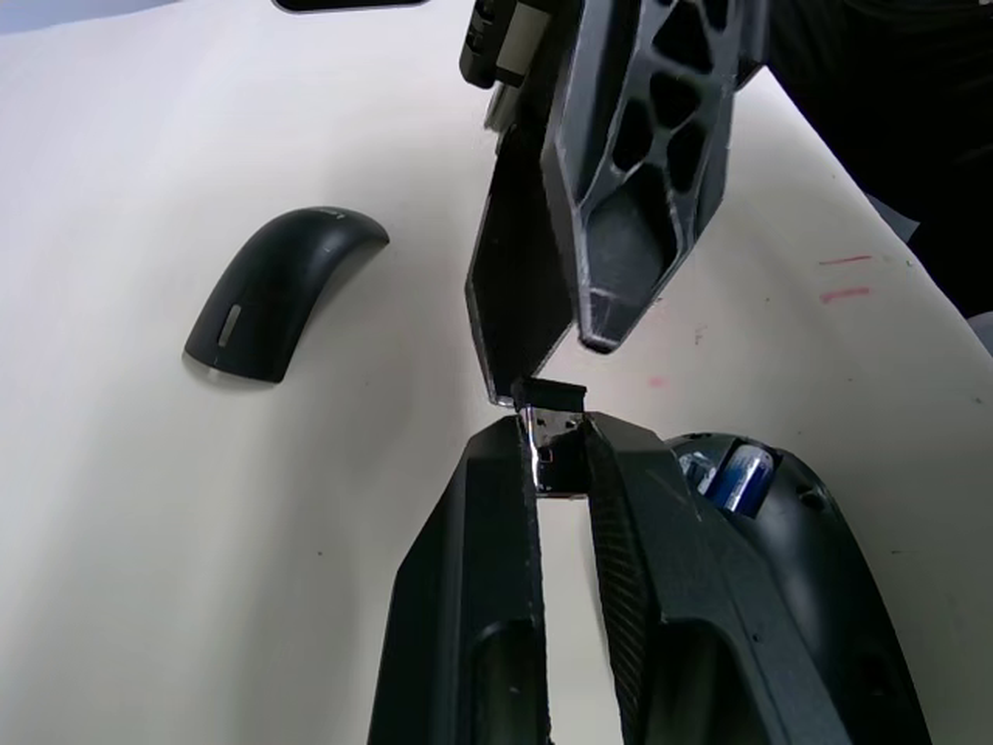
Question: Horizontal direction for moving the mouse cover at 284,287 to the blue battery at 733,475? (left/right)
Answer: right

Question: What depth direction, closer to the camera or farther from it, takes the blue battery at 733,475 to the small receiver at 554,447?
Answer: closer

Question: Tell me whether the small receiver at 554,447 has to head closer to the camera or farther from the camera to reach the mouse cover at 284,287.
Answer: farther

Question: Going by the photo, to move the blue battery at 733,475 to where the small receiver at 554,447 is, would you go right or left?
Answer: left

Question: Compared with the blue battery at 733,475, is the mouse cover at 284,287 down or up in the picture?
Answer: up

